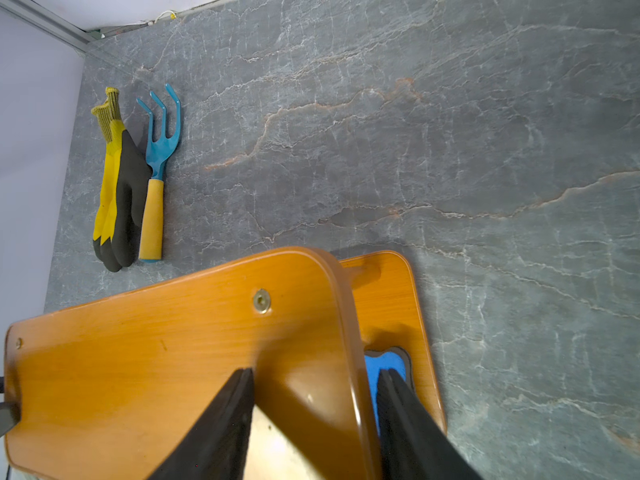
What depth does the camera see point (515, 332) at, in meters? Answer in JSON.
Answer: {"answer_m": 0.184}
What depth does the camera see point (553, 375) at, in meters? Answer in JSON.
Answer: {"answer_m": 0.174}
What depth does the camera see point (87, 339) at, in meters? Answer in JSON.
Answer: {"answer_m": 0.146}
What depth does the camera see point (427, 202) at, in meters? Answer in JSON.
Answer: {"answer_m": 0.211}
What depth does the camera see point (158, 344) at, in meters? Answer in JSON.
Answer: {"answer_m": 0.116}
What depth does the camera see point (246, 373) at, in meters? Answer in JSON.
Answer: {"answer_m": 0.092}
